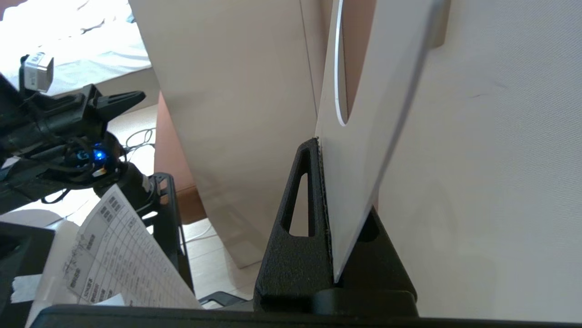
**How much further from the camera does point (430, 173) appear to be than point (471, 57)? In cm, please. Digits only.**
13

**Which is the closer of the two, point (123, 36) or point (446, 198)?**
point (446, 198)

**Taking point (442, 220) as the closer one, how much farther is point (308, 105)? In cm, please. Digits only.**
37

